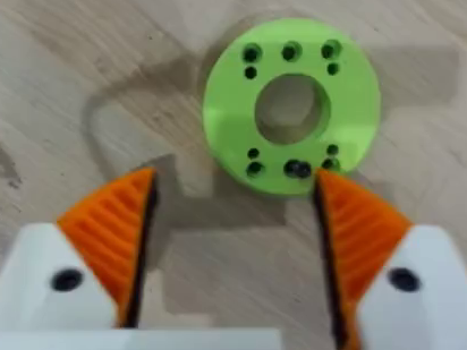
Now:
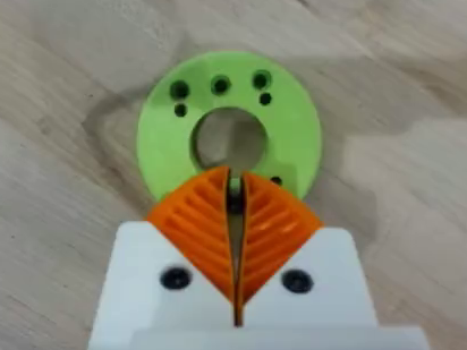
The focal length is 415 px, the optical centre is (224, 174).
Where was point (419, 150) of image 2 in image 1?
[463, 112]
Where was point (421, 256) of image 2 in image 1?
[454, 214]
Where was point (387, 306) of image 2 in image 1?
hidden
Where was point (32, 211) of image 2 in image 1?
[83, 149]
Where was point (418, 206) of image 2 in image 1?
[457, 166]
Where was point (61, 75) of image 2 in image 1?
[122, 15]
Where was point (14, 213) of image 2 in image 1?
[65, 150]
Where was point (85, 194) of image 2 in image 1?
[137, 135]
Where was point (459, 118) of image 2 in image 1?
out of view
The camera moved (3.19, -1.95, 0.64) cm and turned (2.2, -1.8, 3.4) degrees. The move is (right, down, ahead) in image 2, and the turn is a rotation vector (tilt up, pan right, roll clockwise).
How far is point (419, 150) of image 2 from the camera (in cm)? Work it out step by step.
Same point in image 1: (463, 112)
Lens distortion: small
With the camera's turn undone = (463, 112) rotated by (-2.2, 1.8, -3.4) degrees = (476, 113)
Shift in x = 476 - 419 = 57 px
Pixels from centre = 476 - 224 = 252 px
Depth = (focal length · move right - pixels from centre · move ahead) / shift = (415 · 3.19 - 252 · 0.64) / 57 = (1323.85 - 161.28) / 57 = 1162.57 / 57 = 20.4 cm
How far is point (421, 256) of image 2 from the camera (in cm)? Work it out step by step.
Same point in image 1: (454, 214)
Lens distortion: small
With the camera's turn undone = (454, 214) rotated by (-2.2, 1.8, -3.4) degrees = (475, 217)
Shift in x = 475 - 421 = 54 px
Pixels from centre = 475 - 224 = 251 px
Depth = (focal length · move right - pixels from centre · move ahead) / shift = (415 · 3.19 - 251 · 0.64) / 54 = (1323.85 - 160.64) / 54 = 1163.21 / 54 = 21.5 cm
